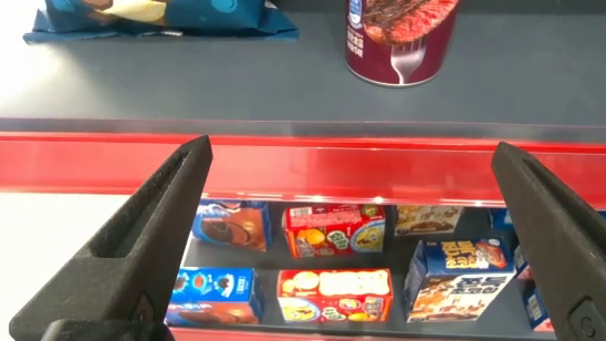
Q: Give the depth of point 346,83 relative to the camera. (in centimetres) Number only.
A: 22.4
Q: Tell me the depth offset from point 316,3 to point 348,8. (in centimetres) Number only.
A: -7.4
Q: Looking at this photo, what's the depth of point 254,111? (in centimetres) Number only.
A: 21.2
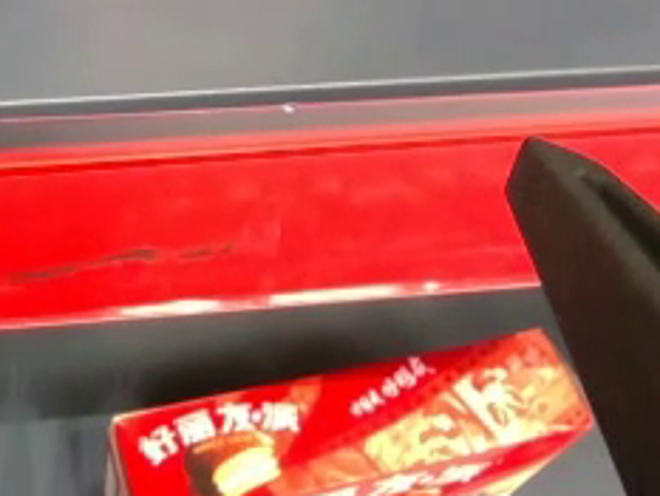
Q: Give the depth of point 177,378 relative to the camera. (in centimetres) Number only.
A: 57.2
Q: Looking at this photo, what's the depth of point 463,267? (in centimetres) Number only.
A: 21.2
